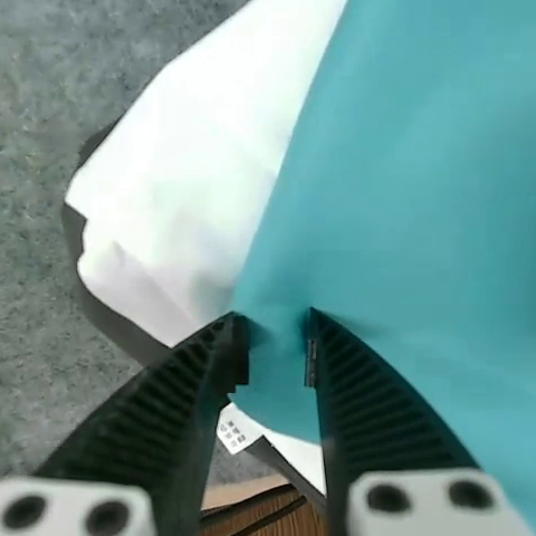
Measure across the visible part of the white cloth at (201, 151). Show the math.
Physical span ~ 4.1 cm
Edges: (122, 120), (275, 180)
Span in pixels = sqrt((275 - 122)**2 + (180 - 120)**2) = 164 px
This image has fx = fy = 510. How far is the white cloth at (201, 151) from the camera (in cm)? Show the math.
Distance = focal length * physical span / span in pixels = 510 * 4.1 / 164 = 12.8 cm
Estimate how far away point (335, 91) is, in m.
0.13
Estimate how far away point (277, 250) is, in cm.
13.7
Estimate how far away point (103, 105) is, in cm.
14.8
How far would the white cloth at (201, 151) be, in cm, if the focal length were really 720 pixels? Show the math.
Distance = focal length * physical span / span in pixels = 720 * 4.1 / 164 = 18.0 cm
